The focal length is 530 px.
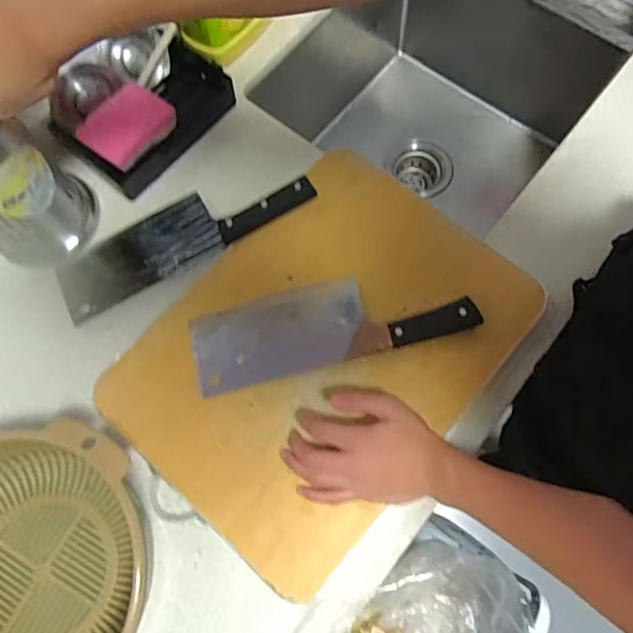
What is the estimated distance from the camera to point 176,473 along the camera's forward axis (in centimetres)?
50.3

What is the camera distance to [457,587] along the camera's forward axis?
50.1 cm

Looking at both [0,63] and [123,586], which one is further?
[123,586]

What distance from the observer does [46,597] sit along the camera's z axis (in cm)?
48.9

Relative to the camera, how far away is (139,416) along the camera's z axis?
51.9 cm

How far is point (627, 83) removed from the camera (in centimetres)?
62.4

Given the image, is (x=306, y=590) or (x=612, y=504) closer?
(x=612, y=504)

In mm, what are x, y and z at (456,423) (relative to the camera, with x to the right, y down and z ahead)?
(137, 104, 520)

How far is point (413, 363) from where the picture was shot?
0.535 meters

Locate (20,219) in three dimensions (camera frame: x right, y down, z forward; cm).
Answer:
(-28.9, -9.4, 52.0)

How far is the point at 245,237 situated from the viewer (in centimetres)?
57.6

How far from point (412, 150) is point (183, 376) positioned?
563 millimetres

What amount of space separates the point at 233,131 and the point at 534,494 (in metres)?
0.505

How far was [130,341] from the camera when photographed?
1.838ft

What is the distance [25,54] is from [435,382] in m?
0.426

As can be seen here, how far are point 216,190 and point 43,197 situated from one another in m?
0.175

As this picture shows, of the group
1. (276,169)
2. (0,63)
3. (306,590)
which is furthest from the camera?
(276,169)

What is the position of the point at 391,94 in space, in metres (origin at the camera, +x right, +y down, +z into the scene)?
(0.128, -0.380, 0.904)

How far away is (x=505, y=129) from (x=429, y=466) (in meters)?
0.650

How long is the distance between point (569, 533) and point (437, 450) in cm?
13.0

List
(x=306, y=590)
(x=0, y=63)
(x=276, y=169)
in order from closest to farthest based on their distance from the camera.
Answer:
(x=0, y=63) < (x=306, y=590) < (x=276, y=169)

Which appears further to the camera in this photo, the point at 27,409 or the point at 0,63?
the point at 27,409

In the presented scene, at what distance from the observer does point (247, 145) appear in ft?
2.070
